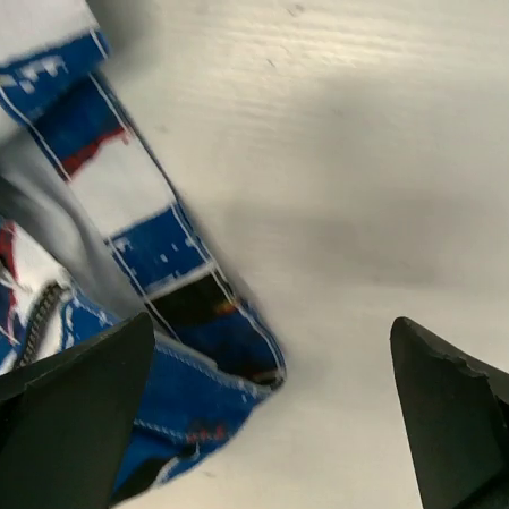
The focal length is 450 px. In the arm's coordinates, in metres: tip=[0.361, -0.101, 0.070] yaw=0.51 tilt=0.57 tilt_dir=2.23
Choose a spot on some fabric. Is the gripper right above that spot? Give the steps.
Fabric: at (76, 163)
Spot straight below the gripper: (288, 274)
Gap right in the image ≈ -0.092 m
Gap up in the image ≈ 0.049 m
Image right, in the arm's axes = (cos(yaw), sin(yaw)) = (cos(0.51), sin(0.51)) = (0.873, 0.488)
Image up, in the arm's axes = (-sin(yaw), cos(yaw)) = (-0.488, 0.873)
Move = gap right × image right + gap up × image up = -0.092 × (0.873, 0.488) + 0.049 × (-0.488, 0.873) = (-0.104, -0.002) m
Goal = tip + move = (0.361, -0.101) + (-0.104, -0.002) = (0.257, -0.103) m
Length of the move = √((-0.104)² + (-0.002)²) = 0.104 m
Lined up (within 0.02 m)? 0.104 ≥ 0.02, so no
